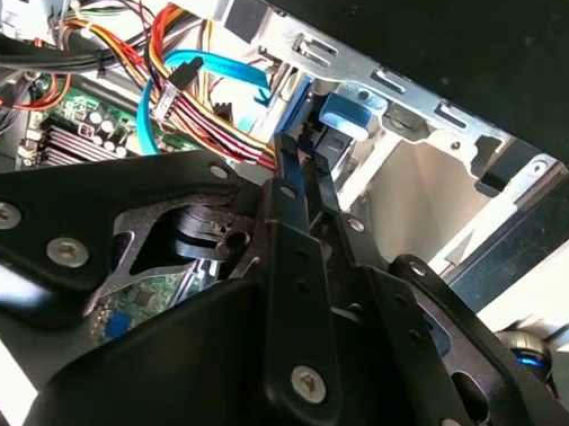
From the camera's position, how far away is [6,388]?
6.6 centimetres

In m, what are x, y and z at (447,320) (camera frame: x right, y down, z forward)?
(0.039, 0.026, 0.108)

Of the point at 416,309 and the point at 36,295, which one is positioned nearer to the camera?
the point at 36,295

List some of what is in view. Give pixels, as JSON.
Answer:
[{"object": "light blue data cable", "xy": [145, 123]}]

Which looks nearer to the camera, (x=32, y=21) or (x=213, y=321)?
(x=213, y=321)

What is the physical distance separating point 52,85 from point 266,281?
0.273 meters

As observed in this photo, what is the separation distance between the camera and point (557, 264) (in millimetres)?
382

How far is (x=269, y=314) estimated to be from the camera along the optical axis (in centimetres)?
7.4

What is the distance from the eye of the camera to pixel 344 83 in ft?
0.457

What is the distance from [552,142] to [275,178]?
0.081 metres

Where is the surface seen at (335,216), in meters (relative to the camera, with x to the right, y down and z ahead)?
(0.014, 0.001, 0.129)

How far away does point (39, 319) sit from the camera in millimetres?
69

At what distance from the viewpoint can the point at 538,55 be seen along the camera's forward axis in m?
0.115

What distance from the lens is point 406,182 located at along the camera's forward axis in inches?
11.07

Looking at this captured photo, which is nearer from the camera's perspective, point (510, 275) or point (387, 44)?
point (387, 44)

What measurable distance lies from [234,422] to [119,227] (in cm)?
4.3

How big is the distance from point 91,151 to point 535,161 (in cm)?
29.3

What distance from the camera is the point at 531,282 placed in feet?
1.300
